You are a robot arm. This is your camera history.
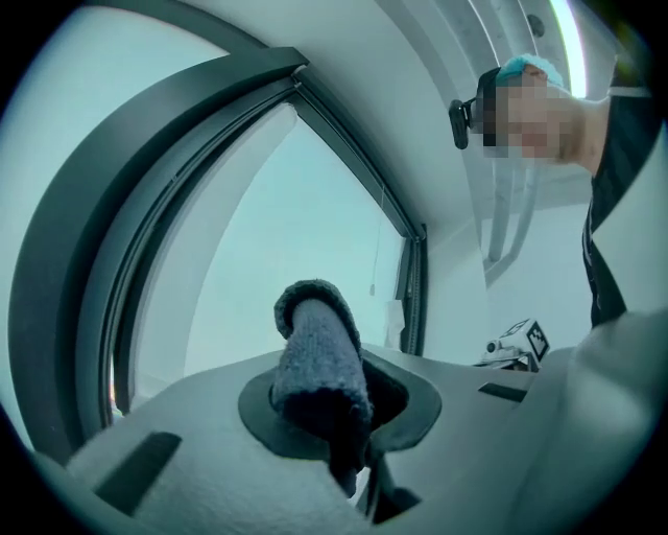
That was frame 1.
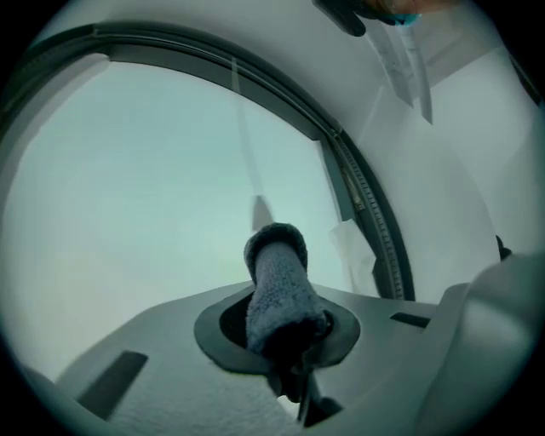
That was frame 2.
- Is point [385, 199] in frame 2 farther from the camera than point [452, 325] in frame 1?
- No
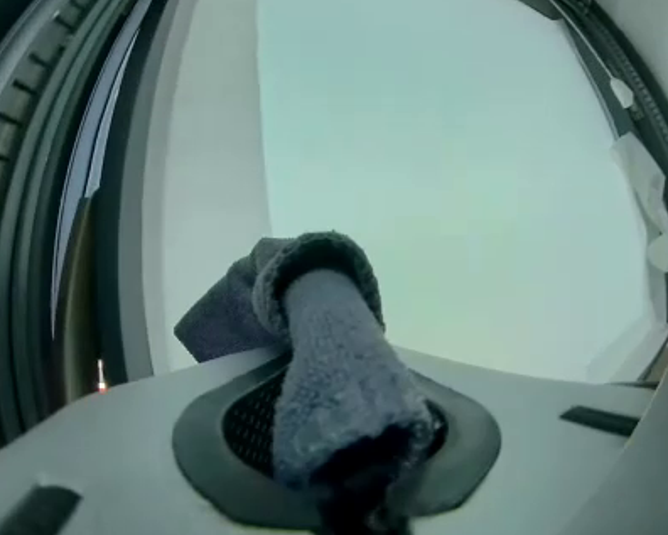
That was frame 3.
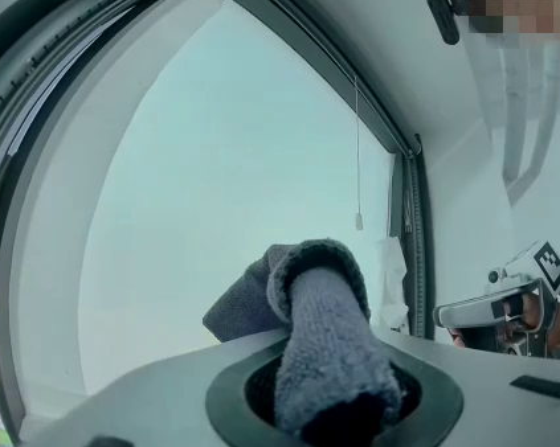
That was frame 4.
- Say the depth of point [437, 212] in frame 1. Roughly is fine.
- Around 679 mm
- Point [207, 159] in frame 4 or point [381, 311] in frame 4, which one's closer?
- Point [207, 159] in frame 4
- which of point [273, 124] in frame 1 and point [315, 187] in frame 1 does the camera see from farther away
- Point [315, 187] in frame 1
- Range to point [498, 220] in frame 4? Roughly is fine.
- Around 362 mm
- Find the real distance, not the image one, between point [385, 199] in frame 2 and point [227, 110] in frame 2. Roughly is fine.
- Around 476 mm
